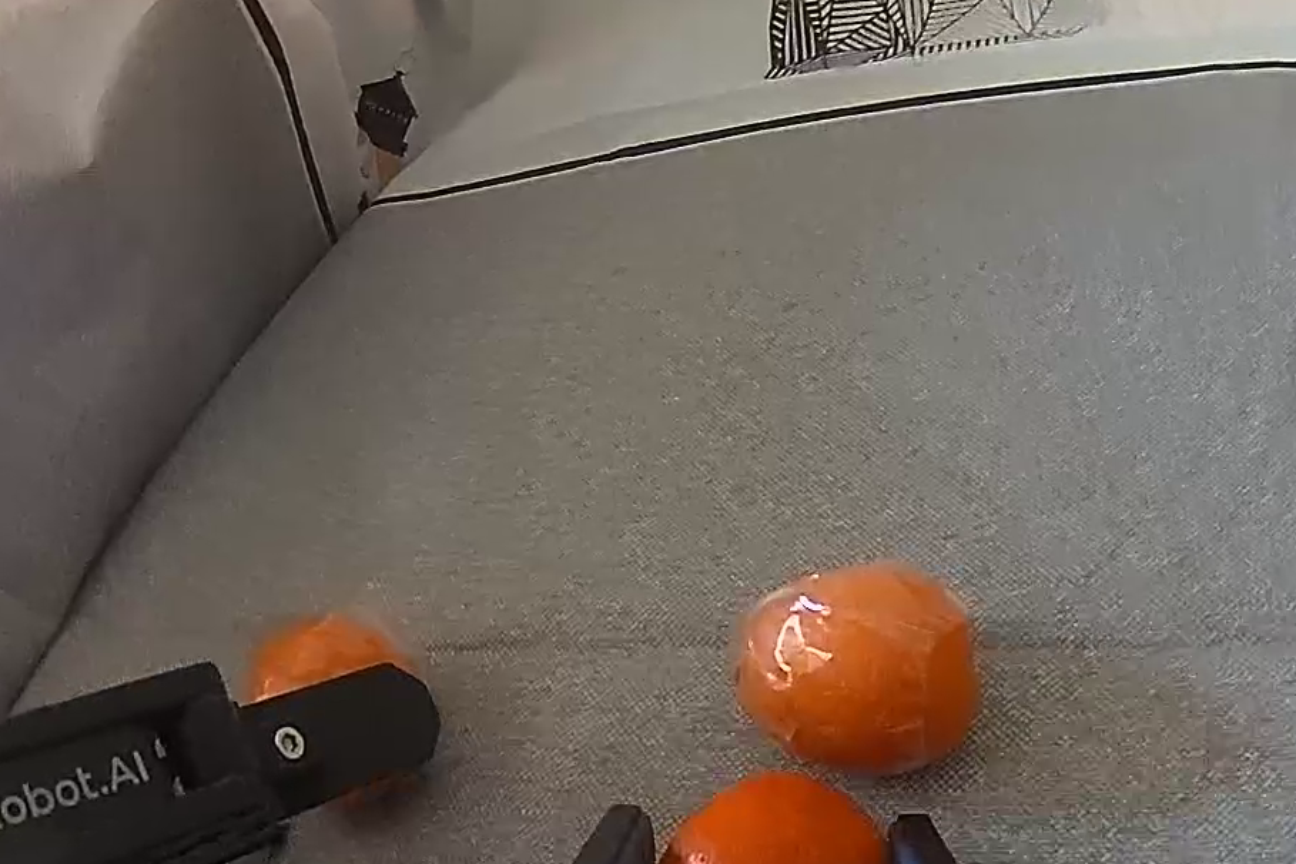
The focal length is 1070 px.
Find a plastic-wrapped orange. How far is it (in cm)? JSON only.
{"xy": [857, 667], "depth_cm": 16.7}
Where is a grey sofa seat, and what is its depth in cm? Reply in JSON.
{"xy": [1211, 372], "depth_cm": 21.5}
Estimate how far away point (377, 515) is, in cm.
26.4
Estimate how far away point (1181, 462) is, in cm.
20.3
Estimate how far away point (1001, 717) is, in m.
0.18
